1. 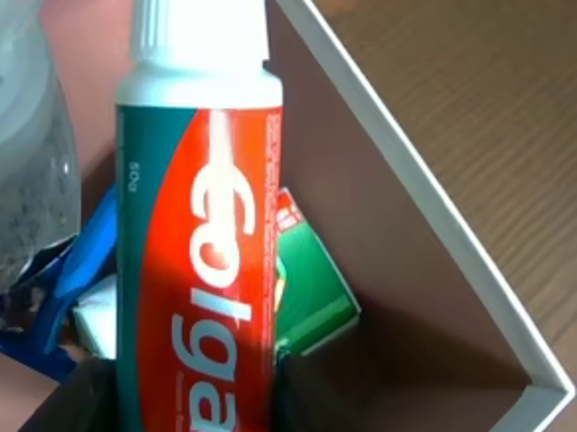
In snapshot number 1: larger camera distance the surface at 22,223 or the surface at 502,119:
surface at 502,119
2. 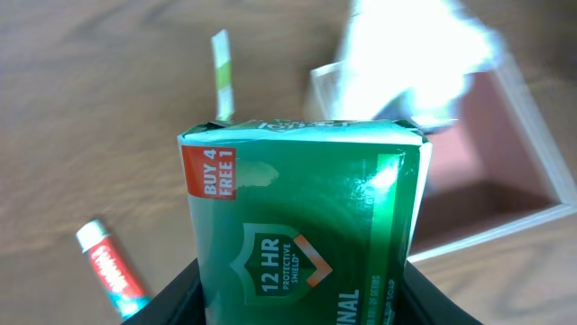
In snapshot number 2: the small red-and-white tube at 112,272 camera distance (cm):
29.0
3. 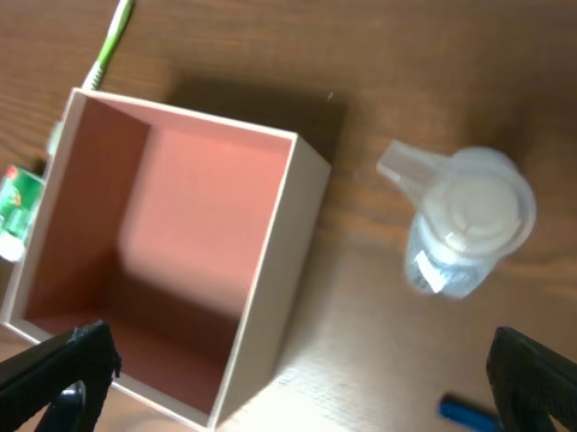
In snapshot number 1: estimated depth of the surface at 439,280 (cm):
19.7
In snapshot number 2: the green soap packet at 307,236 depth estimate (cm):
6.3
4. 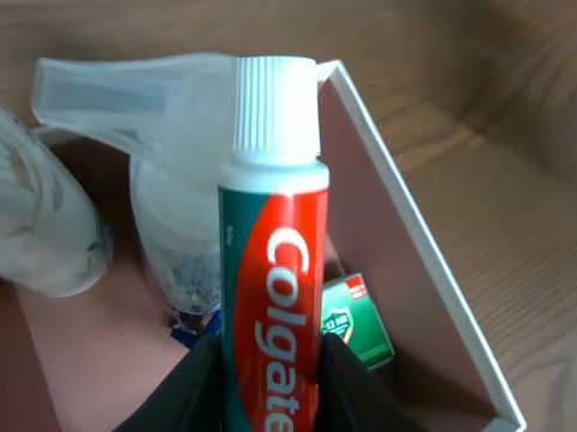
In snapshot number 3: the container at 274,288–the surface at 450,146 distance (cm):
16.9
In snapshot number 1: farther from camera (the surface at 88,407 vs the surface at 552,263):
surface at 552,263
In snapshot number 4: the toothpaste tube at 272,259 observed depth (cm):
7.0
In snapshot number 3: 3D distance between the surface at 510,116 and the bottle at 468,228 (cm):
16.8
